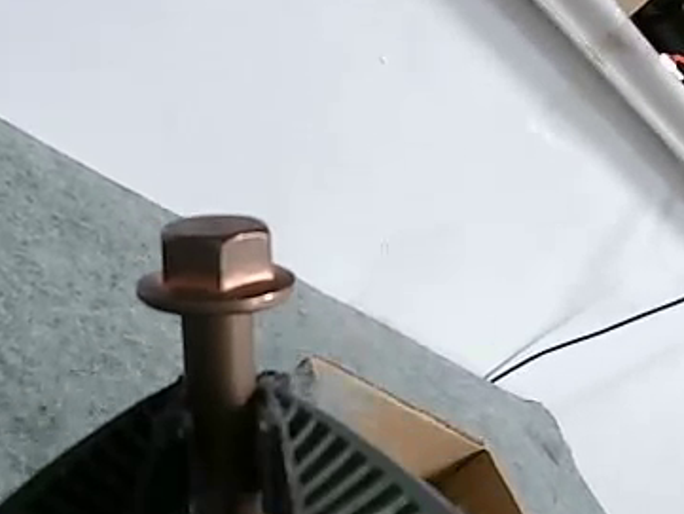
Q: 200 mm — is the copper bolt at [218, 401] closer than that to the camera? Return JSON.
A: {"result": true}
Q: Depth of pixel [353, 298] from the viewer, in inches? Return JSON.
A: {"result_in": 25.7}
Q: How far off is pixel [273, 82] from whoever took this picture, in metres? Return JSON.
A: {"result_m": 0.515}
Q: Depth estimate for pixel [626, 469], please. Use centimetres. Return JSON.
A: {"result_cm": 93.2}
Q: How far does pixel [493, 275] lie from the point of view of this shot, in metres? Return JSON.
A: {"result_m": 0.694}
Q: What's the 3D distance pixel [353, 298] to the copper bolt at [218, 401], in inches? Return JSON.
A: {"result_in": 21.3}
